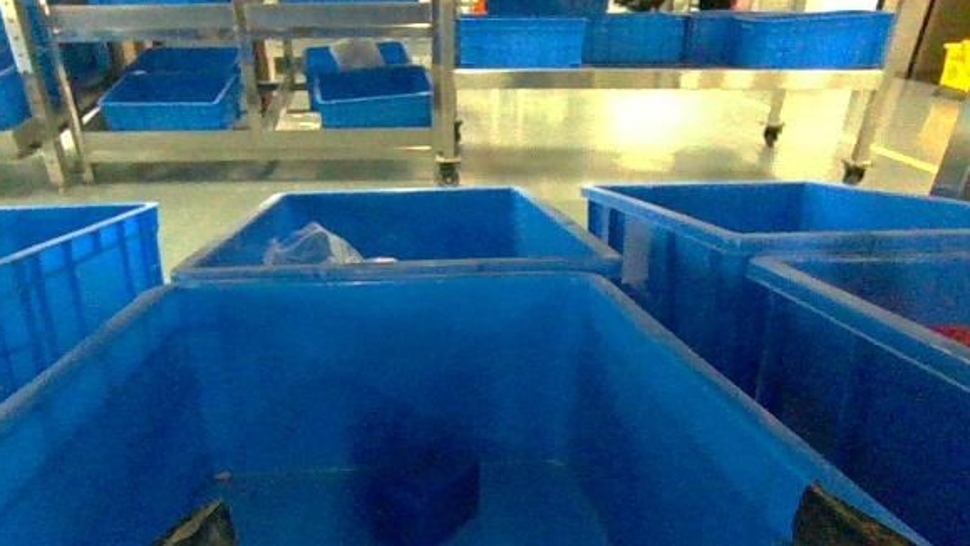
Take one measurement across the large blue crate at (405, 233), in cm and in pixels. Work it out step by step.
Physical size ≈ 34.6 cm
Endpoints: (228, 234), (588, 233)
Size in pixels = √((588 − 228)² + (234 − 233)²) = 360 px
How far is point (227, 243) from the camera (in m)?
0.625
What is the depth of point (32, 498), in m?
0.285
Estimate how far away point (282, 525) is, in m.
0.472
